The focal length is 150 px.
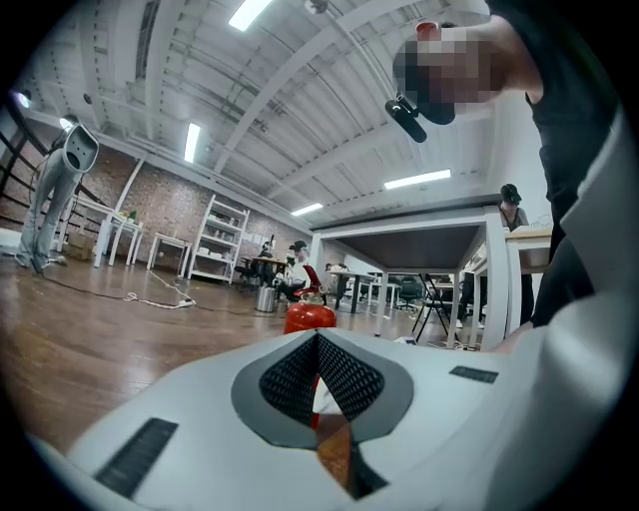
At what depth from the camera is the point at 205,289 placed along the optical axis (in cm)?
208.5

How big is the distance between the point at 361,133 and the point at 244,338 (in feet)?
10.64

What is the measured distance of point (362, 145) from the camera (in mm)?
2171

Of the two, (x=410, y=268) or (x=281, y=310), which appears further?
(x=281, y=310)

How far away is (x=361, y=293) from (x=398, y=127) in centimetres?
543.5

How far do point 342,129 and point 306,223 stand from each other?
385.1 centimetres

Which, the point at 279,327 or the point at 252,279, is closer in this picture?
the point at 279,327

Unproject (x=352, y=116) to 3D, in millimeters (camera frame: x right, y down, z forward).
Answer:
(556, -2204, 1891)

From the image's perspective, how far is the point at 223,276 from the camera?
331.1 centimetres

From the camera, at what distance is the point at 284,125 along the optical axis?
219.5 centimetres

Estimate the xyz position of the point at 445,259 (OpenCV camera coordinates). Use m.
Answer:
(0.924, 0.051, 0.900)

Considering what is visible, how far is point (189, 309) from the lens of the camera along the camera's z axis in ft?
3.46

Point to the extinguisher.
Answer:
(309, 317)

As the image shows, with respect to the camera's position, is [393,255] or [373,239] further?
[393,255]

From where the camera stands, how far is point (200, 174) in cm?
314.7

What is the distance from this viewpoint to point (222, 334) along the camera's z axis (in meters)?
0.84

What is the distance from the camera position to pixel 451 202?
1.217 ft

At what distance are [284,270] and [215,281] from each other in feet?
6.30
